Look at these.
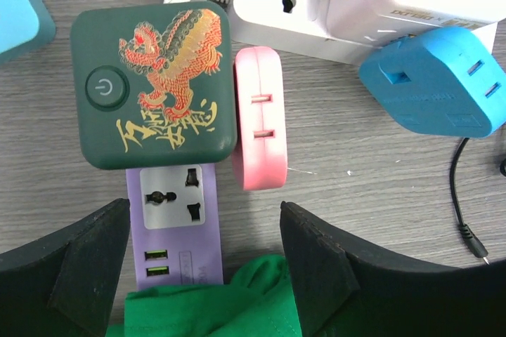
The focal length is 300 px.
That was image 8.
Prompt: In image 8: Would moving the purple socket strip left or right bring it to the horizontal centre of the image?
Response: right

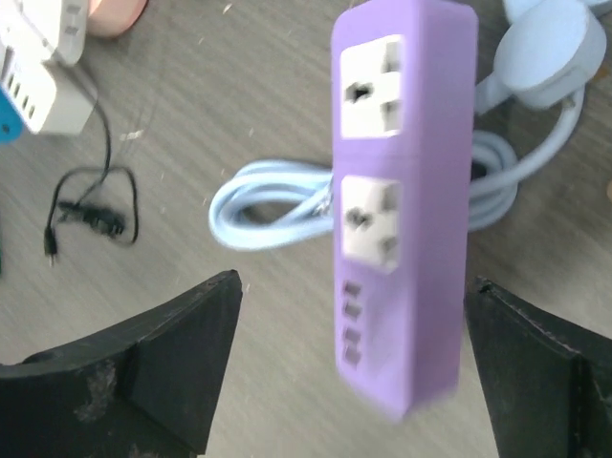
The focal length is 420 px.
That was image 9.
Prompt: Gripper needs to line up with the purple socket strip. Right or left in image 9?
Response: right

